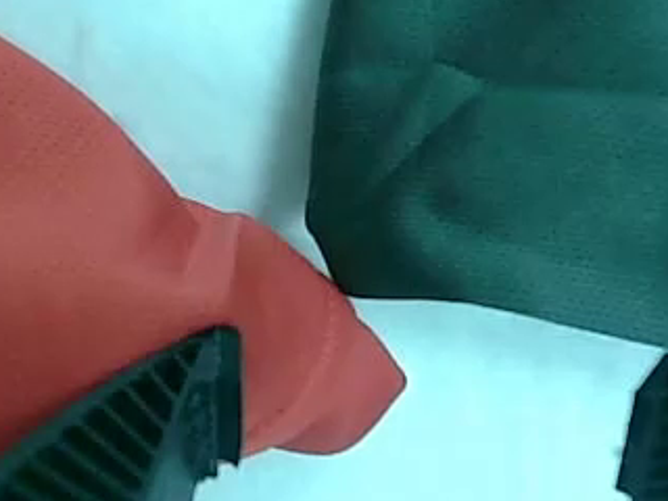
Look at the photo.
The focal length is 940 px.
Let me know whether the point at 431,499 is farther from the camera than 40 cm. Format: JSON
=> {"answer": false}
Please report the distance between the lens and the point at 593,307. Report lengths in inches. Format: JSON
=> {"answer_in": 5.7}
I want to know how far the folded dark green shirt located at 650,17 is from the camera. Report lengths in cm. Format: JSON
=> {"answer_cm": 14.6}
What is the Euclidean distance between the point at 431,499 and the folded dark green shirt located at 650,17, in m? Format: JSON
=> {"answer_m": 0.096}
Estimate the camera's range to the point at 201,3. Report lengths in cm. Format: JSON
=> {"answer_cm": 16.4}
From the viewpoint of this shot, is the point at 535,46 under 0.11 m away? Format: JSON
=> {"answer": false}
